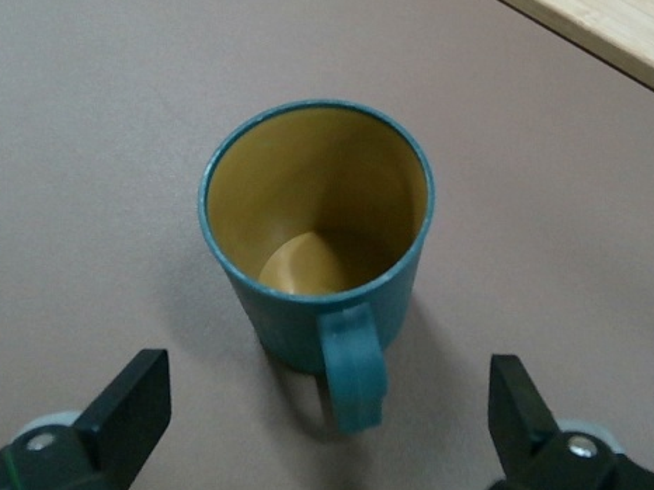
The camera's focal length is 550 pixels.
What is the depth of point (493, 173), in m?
0.31
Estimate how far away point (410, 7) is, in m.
0.40
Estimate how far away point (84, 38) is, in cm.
37.6
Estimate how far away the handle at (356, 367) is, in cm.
16.8
